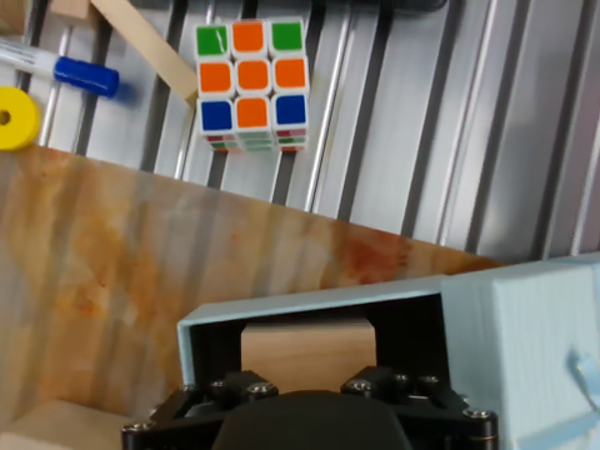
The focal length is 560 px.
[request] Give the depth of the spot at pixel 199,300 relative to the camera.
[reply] Roughly 333 mm.
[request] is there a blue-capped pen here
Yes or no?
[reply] Yes.
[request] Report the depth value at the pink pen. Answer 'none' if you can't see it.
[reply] none
